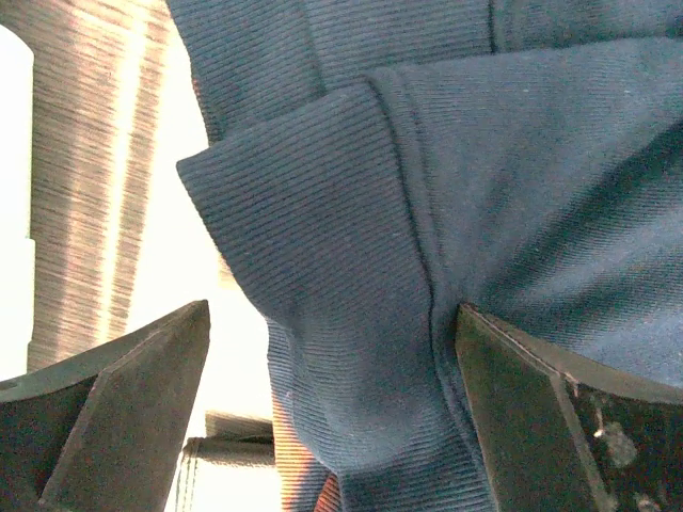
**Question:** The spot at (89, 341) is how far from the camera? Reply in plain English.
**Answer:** Around 7.1 in.

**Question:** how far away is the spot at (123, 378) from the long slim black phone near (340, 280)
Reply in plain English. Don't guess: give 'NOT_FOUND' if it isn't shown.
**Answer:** NOT_FOUND

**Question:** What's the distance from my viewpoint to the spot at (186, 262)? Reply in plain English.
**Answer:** Estimated at 6.5 in.

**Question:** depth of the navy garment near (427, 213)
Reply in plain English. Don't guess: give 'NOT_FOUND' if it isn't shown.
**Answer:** 5.0 in or so.

